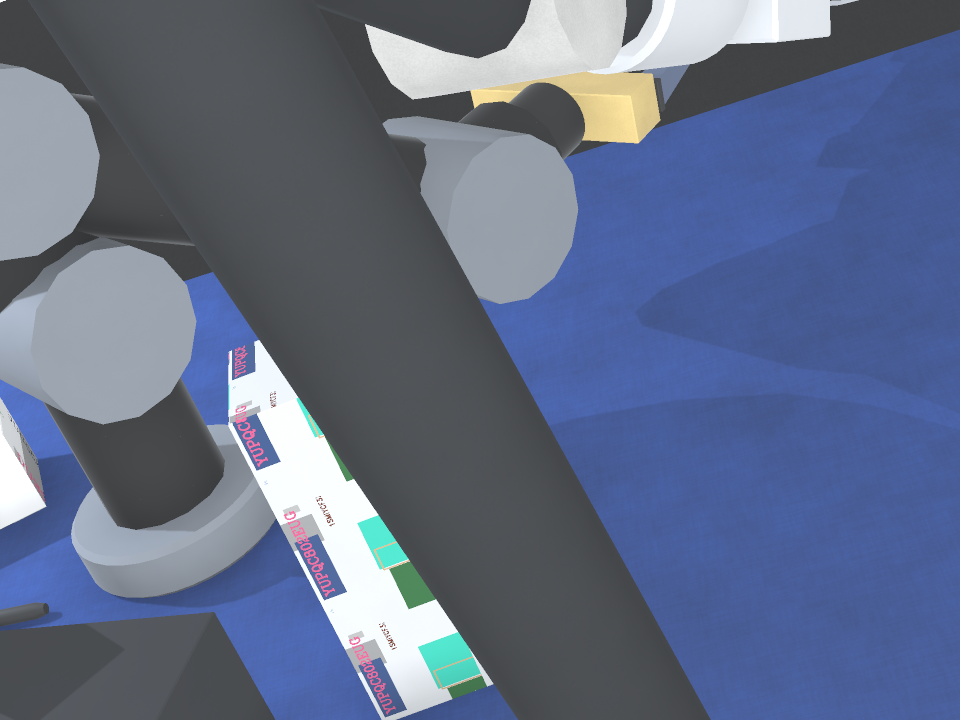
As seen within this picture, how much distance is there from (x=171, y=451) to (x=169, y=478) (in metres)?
0.017

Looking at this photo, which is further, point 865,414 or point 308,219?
point 865,414

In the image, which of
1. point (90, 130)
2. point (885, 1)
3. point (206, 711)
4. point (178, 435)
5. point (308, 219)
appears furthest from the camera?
point (885, 1)

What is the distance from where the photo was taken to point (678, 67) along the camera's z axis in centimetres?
117.8

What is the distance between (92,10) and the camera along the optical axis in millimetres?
348

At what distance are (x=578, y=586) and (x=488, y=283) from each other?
55.2 cm

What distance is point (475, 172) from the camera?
999 mm

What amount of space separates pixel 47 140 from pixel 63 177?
0.023 meters

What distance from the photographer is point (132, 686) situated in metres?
0.820

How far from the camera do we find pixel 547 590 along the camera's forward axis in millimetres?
477

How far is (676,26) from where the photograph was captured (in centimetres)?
68.3

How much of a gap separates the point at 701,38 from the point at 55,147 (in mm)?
389

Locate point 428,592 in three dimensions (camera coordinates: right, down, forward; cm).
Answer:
(-2.6, 11.6, 83.4)

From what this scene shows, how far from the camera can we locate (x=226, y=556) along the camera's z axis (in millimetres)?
1033

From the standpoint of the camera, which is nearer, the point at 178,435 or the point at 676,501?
the point at 676,501

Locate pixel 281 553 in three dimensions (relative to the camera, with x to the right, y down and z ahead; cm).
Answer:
(-12.3, 11.9, 103.4)

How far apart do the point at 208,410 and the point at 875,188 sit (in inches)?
19.61

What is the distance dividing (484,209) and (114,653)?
1.131ft

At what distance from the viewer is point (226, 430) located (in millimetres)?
1110

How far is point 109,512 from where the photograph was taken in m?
1.052

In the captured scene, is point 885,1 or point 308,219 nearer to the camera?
point 308,219

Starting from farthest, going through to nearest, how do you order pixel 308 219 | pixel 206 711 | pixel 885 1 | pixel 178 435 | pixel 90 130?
pixel 885 1 → pixel 178 435 → pixel 90 130 → pixel 206 711 → pixel 308 219

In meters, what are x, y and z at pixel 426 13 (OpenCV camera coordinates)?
(-0.017, -0.109, 0.528)
